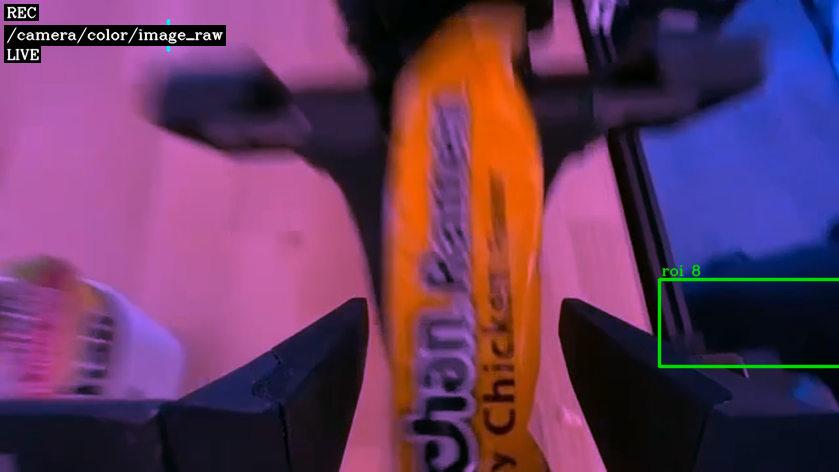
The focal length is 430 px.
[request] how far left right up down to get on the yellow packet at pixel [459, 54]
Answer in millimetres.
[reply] Left: 2 millimeters, up: 62 millimeters
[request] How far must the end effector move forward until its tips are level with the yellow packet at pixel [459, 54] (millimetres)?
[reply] 6 millimeters
